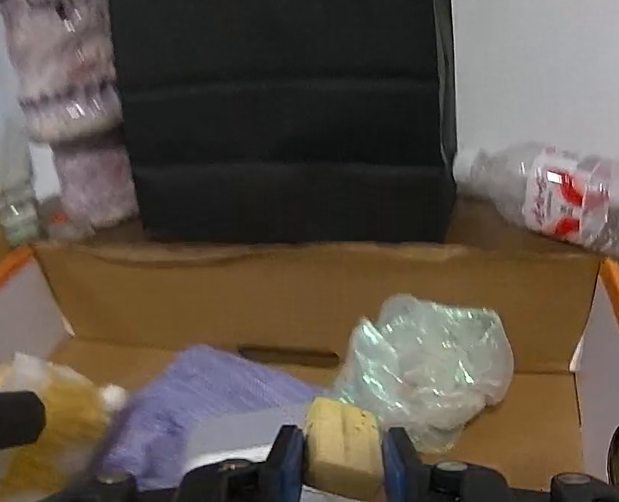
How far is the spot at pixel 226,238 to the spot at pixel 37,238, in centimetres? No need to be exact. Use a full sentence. The vector from the spot at pixel 226,238 to the spot at pixel 37,238 has a length of 22 centimetres.
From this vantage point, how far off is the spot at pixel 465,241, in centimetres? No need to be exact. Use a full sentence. From the viewpoint of this photo, the spot at pixel 465,241 is 41 centimetres away.
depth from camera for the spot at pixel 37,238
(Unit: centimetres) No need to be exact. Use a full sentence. The spot at pixel 37,238 is at a depth of 53 centimetres.
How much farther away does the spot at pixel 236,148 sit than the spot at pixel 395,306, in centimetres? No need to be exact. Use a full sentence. The front-to-back separation from the spot at pixel 395,306 back to the spot at pixel 236,148 is 18 centimetres.
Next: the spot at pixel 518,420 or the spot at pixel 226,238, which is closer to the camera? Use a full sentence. Between the spot at pixel 518,420 and the spot at pixel 226,238, the one that comes first in depth is the spot at pixel 518,420.
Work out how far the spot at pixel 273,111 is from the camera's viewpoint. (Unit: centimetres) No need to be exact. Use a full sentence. The spot at pixel 273,111 lies at roughly 40 centimetres from the camera.
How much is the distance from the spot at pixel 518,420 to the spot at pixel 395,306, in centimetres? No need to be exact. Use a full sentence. Measured point to point, the spot at pixel 518,420 and the spot at pixel 395,306 are 9 centimetres apart.
